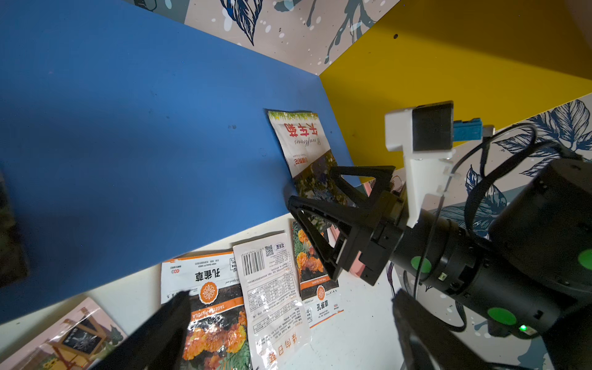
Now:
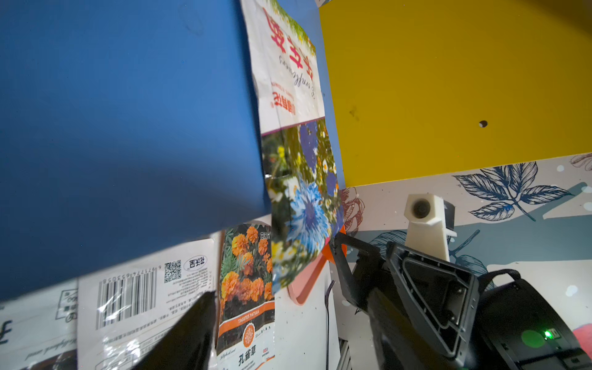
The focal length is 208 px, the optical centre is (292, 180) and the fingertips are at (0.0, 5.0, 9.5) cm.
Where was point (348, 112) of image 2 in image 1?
[351, 135]
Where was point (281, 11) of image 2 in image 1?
[292, 115]
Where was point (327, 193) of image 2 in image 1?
[337, 192]
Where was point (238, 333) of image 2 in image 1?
[313, 290]
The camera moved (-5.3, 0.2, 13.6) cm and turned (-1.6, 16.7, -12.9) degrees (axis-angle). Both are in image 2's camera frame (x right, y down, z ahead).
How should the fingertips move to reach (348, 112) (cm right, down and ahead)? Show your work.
Same point in image 1: (351, 135)
Lens distortion: small
Without the rotation = (351, 135) rotated by (1.6, -16.7, 12.9) degrees = (298, 138)
Disparity in x = 298 - 348 = -50 px
Pixels from centre = 298 - 292 = 6 px
Depth = (focal length × move right - pixels from centre × move ahead) / disparity = (208 × (-5.3) - 6 × 13.6) / (-50) = (-1102.4 - 81.6) / (-50) = -1184 / (-50) = 23.7 cm
Right of the camera ≈ 6.4 cm
Down from the camera ≈ -7.3 cm
From the fingertips = (right, down, depth) - fingertips = (6.4, -7.3, 23.7) - (0.0, 5.0, 9.5) = (6.4, -12.3, 14.2) cm
Between the fingers? no
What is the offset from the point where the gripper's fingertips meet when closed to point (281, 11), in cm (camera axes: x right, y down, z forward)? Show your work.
Same point in image 1: (292, 115)
Lens distortion: small
Without the rotation = (292, 115) rotated by (1.6, -16.7, 12.9) degrees = (246, 101)
Disparity in y = 101 - 11 = 90 px
Pixels from centre = 101 - 180 = -79 px
Depth = (focal length × move down - pixels from centre × move ahead) / disparity = (208 × 0.2 - (-79) × 13.6) / 90 = (41.6 - (-1074.4)) / 90 = 1116 / 90 = 12.4 cm
Right of the camera ≈ -0.7 cm
Down from the camera ≈ -9.5 cm
From the fingertips = (right, down, depth) - fingertips = (-0.7, -9.5, 12.4) - (0.0, 5.0, 9.5) = (-0.7, -14.5, 2.9) cm
Between the fingers? no
